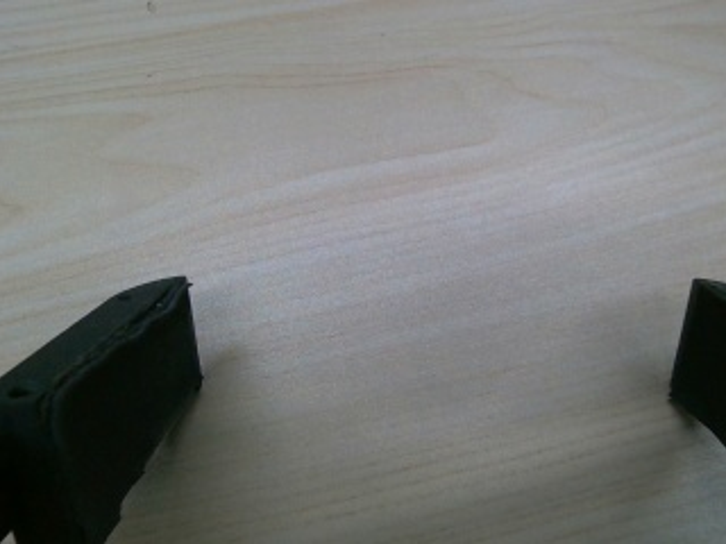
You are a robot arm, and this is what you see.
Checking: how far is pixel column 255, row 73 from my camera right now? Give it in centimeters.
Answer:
Depth: 13.8 cm.
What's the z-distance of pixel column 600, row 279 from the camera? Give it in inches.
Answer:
Looks like 4.2 in.
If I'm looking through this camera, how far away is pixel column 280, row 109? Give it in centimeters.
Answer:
Maybe 13.1 cm.
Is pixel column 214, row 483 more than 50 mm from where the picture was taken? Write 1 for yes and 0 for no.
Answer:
1
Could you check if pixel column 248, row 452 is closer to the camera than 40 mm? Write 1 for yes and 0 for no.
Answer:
0
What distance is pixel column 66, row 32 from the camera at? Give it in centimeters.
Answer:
Around 14.9 cm.
